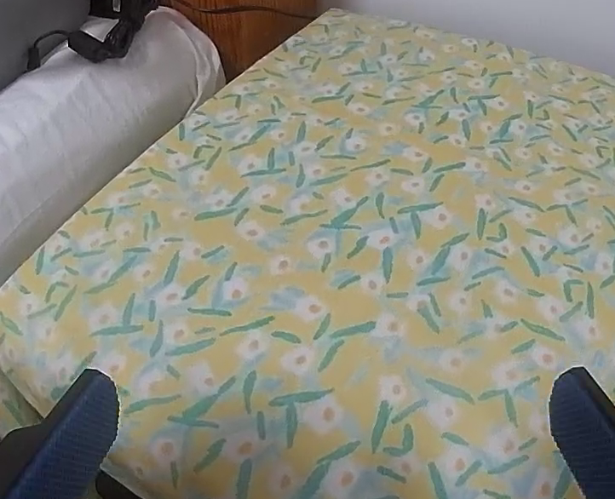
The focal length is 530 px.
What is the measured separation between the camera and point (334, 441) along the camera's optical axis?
0.845 feet

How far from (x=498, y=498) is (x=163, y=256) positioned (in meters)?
0.252

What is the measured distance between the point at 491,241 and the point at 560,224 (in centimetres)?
5.7

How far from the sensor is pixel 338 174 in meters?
0.389

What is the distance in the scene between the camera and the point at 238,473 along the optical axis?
0.248 metres

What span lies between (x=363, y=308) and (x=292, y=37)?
34.6 centimetres

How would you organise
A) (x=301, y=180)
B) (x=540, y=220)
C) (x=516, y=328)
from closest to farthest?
(x=516, y=328) < (x=540, y=220) < (x=301, y=180)

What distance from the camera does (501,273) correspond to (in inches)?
12.63

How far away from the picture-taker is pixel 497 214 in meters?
0.356

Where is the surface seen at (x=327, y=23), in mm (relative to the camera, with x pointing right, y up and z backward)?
(21, 252, -551)

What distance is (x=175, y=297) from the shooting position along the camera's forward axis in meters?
0.321

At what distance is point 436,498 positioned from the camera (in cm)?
23.3

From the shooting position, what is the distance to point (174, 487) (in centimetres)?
25.4

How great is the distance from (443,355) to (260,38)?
0.403 m

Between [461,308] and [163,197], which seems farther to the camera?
[163,197]

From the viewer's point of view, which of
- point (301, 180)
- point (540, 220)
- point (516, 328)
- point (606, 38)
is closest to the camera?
point (516, 328)

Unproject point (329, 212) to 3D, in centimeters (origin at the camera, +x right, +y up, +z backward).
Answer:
(1.5, 2.6, -36.6)

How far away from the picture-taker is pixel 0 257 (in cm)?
34.2

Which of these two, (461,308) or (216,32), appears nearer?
(461,308)

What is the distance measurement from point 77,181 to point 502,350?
33.5 centimetres

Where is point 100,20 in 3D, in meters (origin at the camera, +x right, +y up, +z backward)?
(-0.227, 0.244, -0.500)

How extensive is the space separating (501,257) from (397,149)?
5.00 inches

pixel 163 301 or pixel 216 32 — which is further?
pixel 216 32
